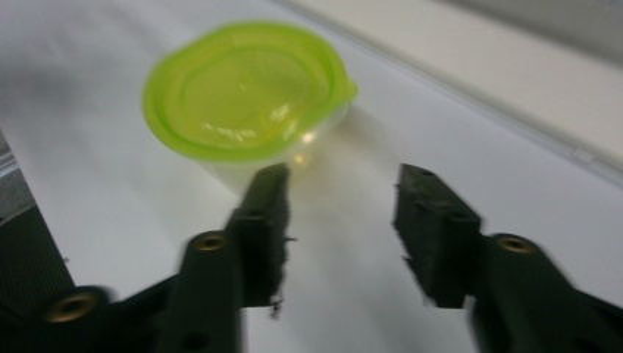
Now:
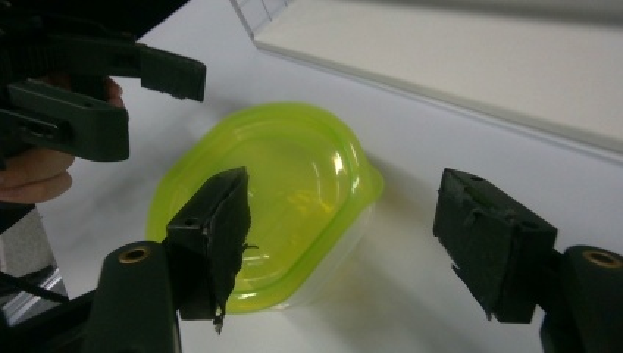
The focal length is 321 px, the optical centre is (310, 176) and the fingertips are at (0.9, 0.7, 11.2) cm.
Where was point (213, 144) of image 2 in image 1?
[213, 44]
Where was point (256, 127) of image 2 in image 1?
[256, 39]
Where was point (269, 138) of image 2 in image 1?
[266, 50]
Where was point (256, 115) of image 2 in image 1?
[257, 28]
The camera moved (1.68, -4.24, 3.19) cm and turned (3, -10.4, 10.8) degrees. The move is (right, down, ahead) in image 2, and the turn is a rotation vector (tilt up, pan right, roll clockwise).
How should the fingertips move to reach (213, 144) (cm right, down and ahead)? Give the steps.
Match in image 1: (213, 44)
Lens distortion: small
Without the rotation = (213, 44) rotated by (-3, 10.4, -10.8) degrees = (255, 82)
Disparity in y = 82 - 144 = -62 px
Pixels from centre = 82 - 176 = -94 px
Depth = (focal length · move down - pixels from centre · move ahead) / disparity = (321 · (-4.24) - (-94) · 3.19) / (-62) = (-1361.04 - (-299.86)) / (-62) = -1061.18 / (-62) = 17.1 cm
Right of the camera = (x - centre x) · depth / focal length = (213 - 310) · 17.1 / 321 = -5.2 cm
Down from the camera = (y - centre y) · depth / focal length = (144 - 176) · 17.1 / 321 = -1.7 cm
Offset = (right, down, depth) - fingertips = (-5.2, -1.7, 17.1) - (0.9, 0.7, 11.2) = (-6.1, -2.4, 5.9) cm
Between the fingers? no
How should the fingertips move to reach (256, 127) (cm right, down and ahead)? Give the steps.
Match in image 1: (256, 39)
Lens distortion: small
Without the rotation = (256, 39) rotated by (-3, 10.4, -10.8) degrees = (293, 68)
Disparity in y = 68 - 127 = -59 px
Pixels from centre = 68 - 176 = -108 px
Depth = (focal length · move down - pixels from centre · move ahead) / disparity = (321 · (-4.24) - (-108) · 3.19) / (-59) = (-1361.04 - (-344.52)) / (-59) = -1016.52 / (-59) = 17.2 cm
Right of the camera = (x - centre x) · depth / focal length = (256 - 310) · 17.2 / 321 = -2.9 cm
Down from the camera = (y - centre y) · depth / focal length = (127 - 176) · 17.2 / 321 = -2.6 cm
Offset = (right, down, depth) - fingertips = (-2.9, -2.6, 17.2) - (0.9, 0.7, 11.2) = (-3.8, -3.3, 6.0) cm
Between the fingers? no
